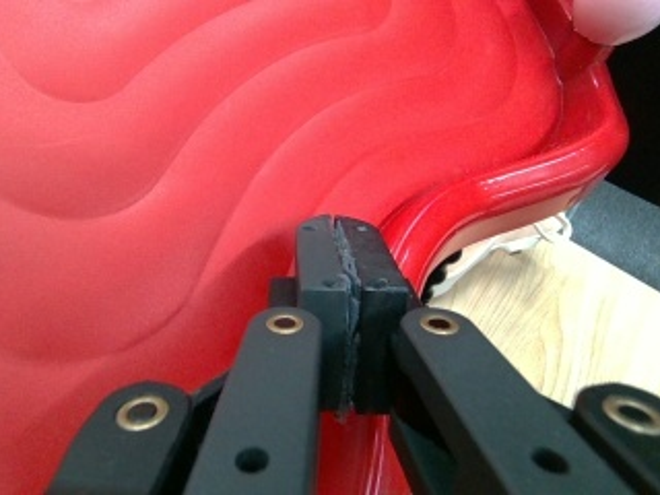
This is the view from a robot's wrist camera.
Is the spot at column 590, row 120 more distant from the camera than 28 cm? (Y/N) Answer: N
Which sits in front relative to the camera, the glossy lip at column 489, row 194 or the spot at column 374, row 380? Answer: the spot at column 374, row 380
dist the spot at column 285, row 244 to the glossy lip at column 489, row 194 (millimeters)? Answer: ~63 mm
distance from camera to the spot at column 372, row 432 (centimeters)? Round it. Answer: ~9 cm
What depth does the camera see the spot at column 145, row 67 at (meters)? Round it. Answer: ~0.11 m
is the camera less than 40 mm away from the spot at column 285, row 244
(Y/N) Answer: N
